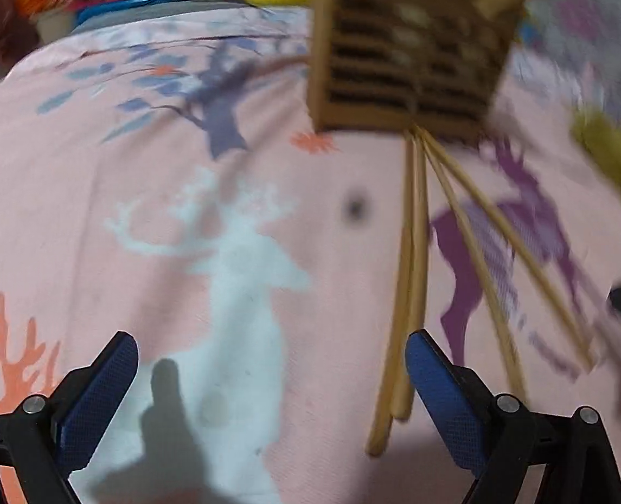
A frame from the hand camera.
### How far from the camera would you say the loose chopsticks located at (412, 285) is, in cm?
16.0

### How far back from the lens is the holder located at (408, 34), in cm?
17.4

### camera to point (128, 343) distance pls
[cm]
9.7

### Guess how far point (405, 176) is from the lens. [cm]
20.9

### How far is point (496, 20) from me, looking through this camera, in cm?
16.2

### Distance from camera: which is greater, point (501, 121) or point (280, 196)?
point (501, 121)

### What is the true 3D distance from the holder located at (408, 34) to the loose chopsticks located at (412, 285), in cm?
15.5

